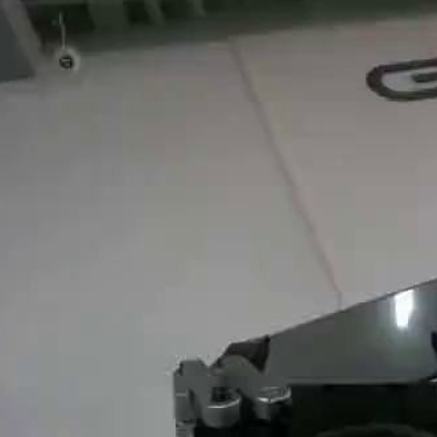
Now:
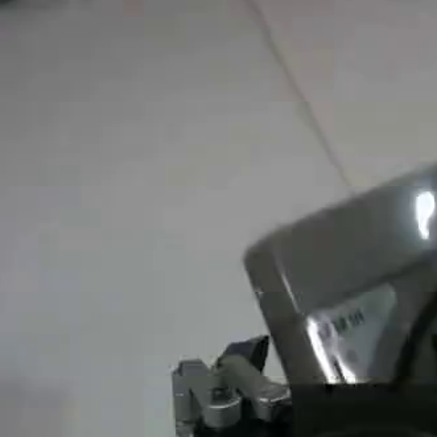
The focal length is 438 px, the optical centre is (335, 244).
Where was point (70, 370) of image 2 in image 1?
out of view
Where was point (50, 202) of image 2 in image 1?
[24, 272]
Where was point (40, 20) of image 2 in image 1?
[51, 96]
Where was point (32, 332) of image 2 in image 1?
out of view
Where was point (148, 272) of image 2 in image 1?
[114, 355]
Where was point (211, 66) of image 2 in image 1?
[208, 152]
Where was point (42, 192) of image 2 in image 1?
[18, 261]
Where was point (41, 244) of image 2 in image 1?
[5, 316]
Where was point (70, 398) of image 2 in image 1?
out of view
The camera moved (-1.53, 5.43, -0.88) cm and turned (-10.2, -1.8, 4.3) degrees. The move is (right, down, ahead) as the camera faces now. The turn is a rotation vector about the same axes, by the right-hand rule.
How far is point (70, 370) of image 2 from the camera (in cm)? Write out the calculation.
Match in image 1: out of view, so can't triangulate
Depth ~ 126.0 cm
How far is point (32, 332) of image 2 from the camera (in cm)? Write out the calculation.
Match in image 1: out of view, so can't triangulate
Depth ~ 131.8 cm
